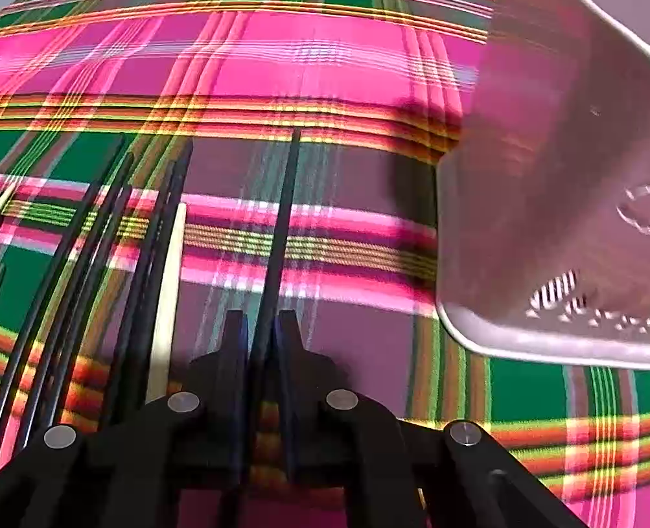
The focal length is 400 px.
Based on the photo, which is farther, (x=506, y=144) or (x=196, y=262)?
(x=196, y=262)

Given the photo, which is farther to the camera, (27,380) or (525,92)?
(27,380)

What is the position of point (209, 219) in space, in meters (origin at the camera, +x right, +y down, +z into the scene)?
(-0.045, -0.017, 0.151)

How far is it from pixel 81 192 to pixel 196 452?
140 millimetres

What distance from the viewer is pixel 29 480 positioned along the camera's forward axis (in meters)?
0.048

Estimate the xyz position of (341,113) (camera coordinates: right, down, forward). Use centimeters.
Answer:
(1.0, -7.3, 18.7)

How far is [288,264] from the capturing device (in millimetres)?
144

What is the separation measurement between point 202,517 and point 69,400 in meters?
0.060

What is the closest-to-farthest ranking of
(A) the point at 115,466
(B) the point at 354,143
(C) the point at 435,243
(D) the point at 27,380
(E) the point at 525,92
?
(A) the point at 115,466 → (E) the point at 525,92 → (D) the point at 27,380 → (C) the point at 435,243 → (B) the point at 354,143

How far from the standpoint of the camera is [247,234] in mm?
149

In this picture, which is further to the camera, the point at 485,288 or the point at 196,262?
the point at 196,262

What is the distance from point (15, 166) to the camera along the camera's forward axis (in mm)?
159

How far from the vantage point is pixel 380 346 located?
0.130 meters

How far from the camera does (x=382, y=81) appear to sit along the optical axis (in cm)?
20.3

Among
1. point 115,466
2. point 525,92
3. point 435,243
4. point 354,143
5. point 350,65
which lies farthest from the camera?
point 350,65

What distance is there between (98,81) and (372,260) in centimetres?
19.5

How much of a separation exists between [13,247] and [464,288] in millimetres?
184

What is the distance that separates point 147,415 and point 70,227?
11.2cm

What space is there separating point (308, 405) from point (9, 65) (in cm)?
33.2

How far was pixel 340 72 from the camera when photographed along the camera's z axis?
0.205m

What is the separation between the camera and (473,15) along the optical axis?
0.275 meters

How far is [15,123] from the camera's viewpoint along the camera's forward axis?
0.177 metres

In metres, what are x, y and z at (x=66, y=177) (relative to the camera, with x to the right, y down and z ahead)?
(-0.122, -0.040, 0.158)
